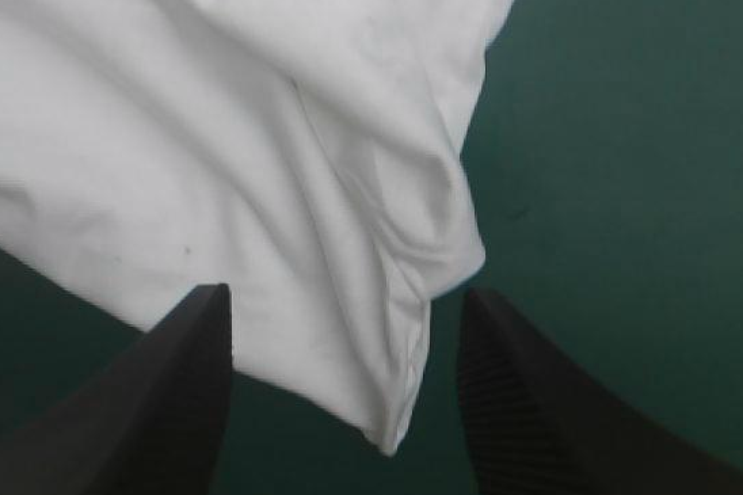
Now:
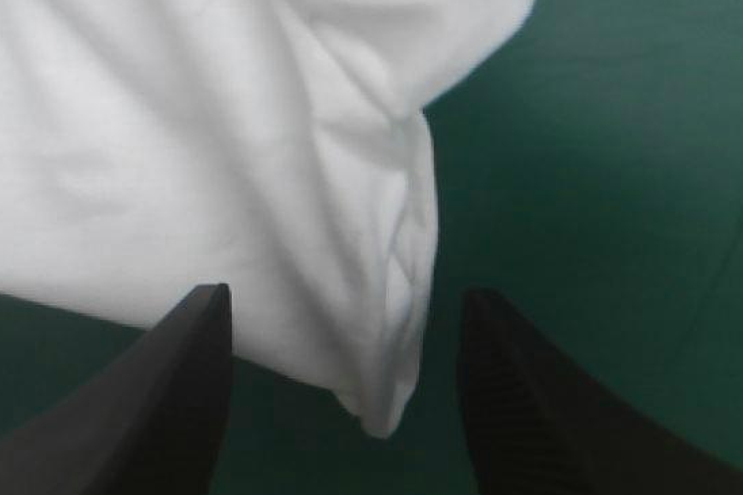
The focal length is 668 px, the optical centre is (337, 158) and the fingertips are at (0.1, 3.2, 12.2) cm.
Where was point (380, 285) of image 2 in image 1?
[405, 374]
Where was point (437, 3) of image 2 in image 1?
[446, 261]
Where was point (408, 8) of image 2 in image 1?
[435, 261]
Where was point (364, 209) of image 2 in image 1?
[403, 339]
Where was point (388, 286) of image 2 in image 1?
[408, 375]
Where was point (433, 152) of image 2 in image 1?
[427, 316]
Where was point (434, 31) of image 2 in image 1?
[443, 270]
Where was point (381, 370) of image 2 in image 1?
[397, 417]
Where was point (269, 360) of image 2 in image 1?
[332, 409]
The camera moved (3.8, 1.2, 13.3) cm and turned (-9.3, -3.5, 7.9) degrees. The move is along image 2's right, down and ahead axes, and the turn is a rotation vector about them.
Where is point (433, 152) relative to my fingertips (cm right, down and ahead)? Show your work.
Same point in image 1: (427, 316)
Lens distortion: small
With the camera's turn undone = (427, 316) rotated by (9.3, 3.5, -7.9) degrees = (480, 190)
Disparity in x = 480 − 433 = 47 px
Pixels from centre = 480 − 337 = 143 px
Depth = (focal length × move right − pixels from centre × move ahead) / disparity = (668 × 3.8 − 143 × 13.3) / 47 = (2538.4 − 1901.9) / 47 = 636.5 / 47 = 13.5 cm
Right of the camera = (x − centre x) × depth / focal length = (433 − 337) × 13.5 / 668 = 1.9 cm
Down from the camera = (y − centre y) × depth / focal length = (152 − 158) × 13.5 / 668 = -0.1 cm
Offset = (right, down, depth) − fingertips = (1.9, -0.1, 13.5) − (0.1, 3.2, 12.2) = (1.8, -3.3, 1.3) cm
Is that point where the fingertips would close? no
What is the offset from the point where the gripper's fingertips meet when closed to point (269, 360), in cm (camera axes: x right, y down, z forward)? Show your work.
Same point in image 1: (332, 409)
Lens distortion: small
With the camera's turn undone = (332, 409) rotated by (9.3, 3.5, -7.9) degrees = (398, 288)
Disparity in x = 398 − 269 = 129 px
Pixels from centre = 398 − 337 = 61 px
Depth = (focal length × move right − pixels from centre × move ahead) / disparity = (668 × 3.8 − 61 × 13.3) / 129 = (2538.4 − 811.3) / 129 = 1727.1 / 129 = 13.4 cm
Right of the camera = (x − centre x) × depth / focal length = (269 − 337) × 13.4 / 668 = -1.4 cm
Down from the camera = (y − centre y) × depth / focal length = (360 − 158) × 13.4 / 668 = 4.1 cm
Offset = (right, down, depth) − fingertips = (-1.4, 4.1, 13.4) − (0.1, 3.2, 12.2) = (-1.5, 0.9, 1.2) cm
Is that point where the fingertips would close? maybe
